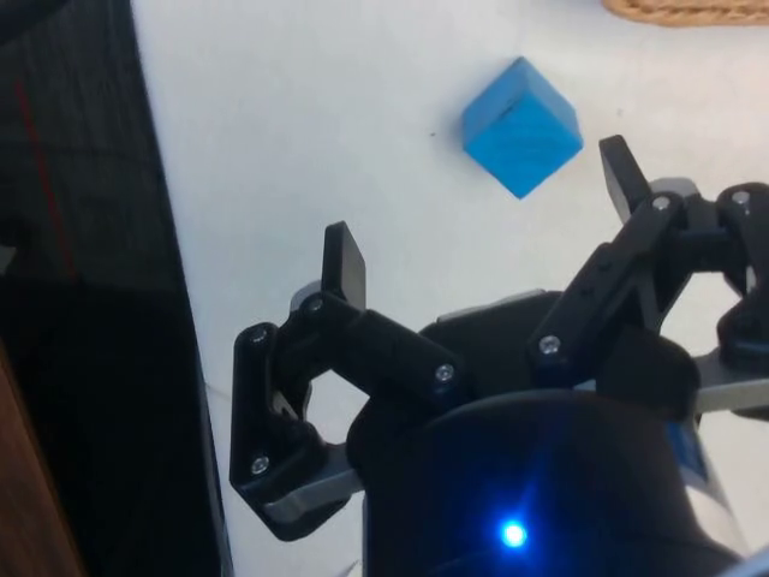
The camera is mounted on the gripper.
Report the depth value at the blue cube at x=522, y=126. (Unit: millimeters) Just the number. 406
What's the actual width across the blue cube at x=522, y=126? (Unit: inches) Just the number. 2.7
